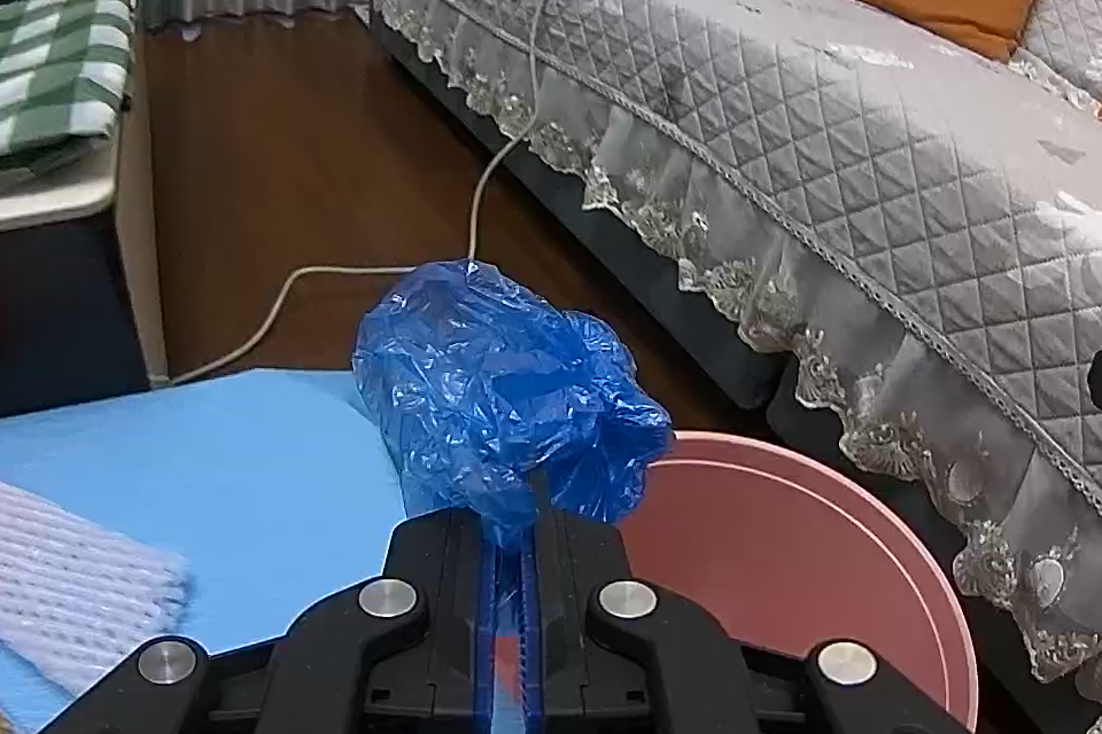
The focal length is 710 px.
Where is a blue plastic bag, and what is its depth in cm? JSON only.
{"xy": [480, 382], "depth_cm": 11.9}
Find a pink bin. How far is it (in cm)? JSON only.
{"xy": [753, 531], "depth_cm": 37.2}
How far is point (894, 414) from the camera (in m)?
0.513
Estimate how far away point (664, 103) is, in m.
0.718
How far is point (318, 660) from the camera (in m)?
0.063
